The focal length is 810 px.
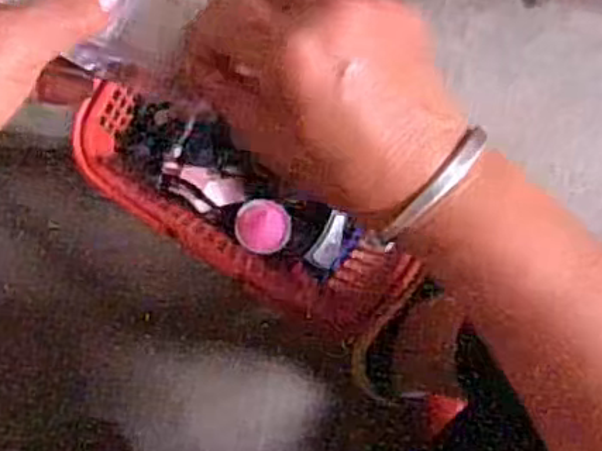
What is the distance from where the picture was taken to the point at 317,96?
0.282 m

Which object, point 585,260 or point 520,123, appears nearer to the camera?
point 585,260

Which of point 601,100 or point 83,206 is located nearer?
point 83,206

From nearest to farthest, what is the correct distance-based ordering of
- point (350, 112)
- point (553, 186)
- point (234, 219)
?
point (350, 112) < point (234, 219) < point (553, 186)

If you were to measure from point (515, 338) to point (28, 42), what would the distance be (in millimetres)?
204

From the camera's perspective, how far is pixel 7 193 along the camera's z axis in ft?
2.326

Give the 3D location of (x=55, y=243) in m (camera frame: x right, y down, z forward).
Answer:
(-0.218, 0.016, 0.731)

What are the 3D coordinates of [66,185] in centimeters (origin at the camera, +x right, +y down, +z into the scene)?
(-20.7, -3.6, 72.8)

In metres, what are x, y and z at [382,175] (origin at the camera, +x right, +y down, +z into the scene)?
(0.029, -0.018, 0.287)

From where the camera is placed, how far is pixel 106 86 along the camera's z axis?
63.3 centimetres

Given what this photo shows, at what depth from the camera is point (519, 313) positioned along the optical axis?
0.292m

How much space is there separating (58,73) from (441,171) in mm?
506

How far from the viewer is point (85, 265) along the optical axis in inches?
29.17

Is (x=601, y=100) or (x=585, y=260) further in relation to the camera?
(x=601, y=100)

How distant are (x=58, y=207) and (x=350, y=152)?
50.0 centimetres

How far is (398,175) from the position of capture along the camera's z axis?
0.287m

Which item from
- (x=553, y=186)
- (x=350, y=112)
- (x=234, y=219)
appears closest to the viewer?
(x=350, y=112)

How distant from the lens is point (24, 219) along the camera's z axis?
0.717m

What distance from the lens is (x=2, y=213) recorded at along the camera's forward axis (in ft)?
2.326

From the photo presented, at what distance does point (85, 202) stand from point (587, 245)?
20.94 inches

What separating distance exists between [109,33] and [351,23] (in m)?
0.097

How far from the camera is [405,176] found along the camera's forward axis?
28.7 centimetres

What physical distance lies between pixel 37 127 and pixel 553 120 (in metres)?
0.492
